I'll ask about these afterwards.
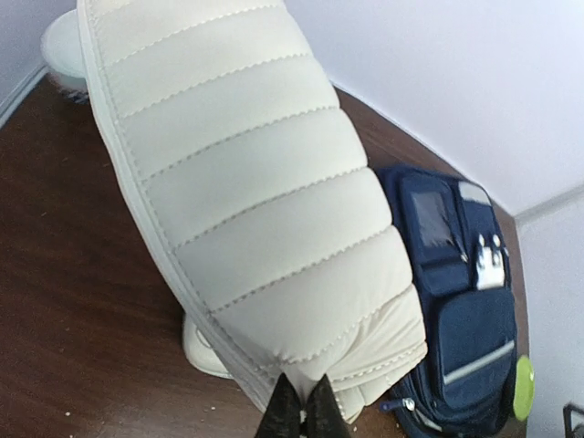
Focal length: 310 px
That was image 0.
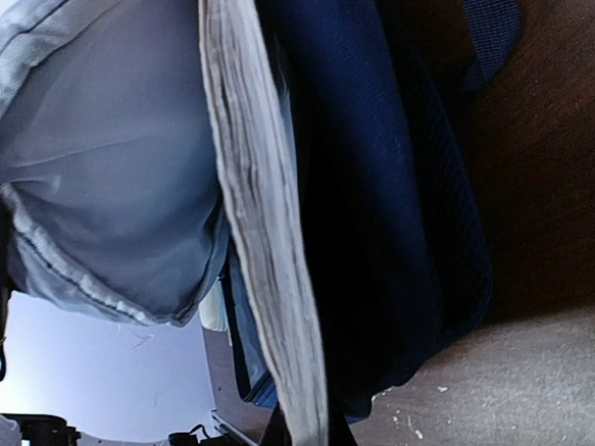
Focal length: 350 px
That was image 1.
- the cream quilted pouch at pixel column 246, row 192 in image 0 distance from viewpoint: 0.085 m.
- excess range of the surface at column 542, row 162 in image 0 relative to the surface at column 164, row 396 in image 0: 0.369 m.
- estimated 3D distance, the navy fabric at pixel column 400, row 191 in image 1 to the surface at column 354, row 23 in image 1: 0.049 m.
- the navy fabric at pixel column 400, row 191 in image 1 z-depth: 0.091 m.
